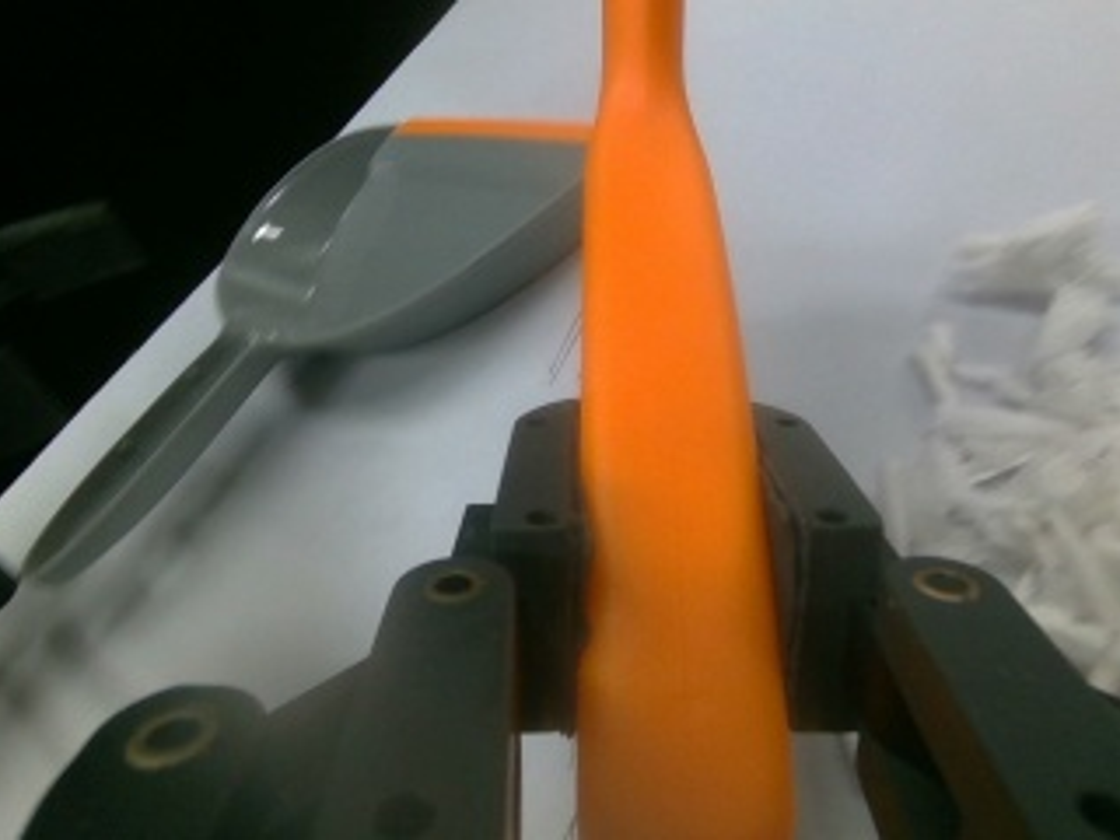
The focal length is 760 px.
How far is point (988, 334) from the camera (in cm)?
18.0
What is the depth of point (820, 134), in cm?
24.6
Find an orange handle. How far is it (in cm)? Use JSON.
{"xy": [680, 715], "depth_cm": 7.3}
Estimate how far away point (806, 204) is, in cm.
23.2
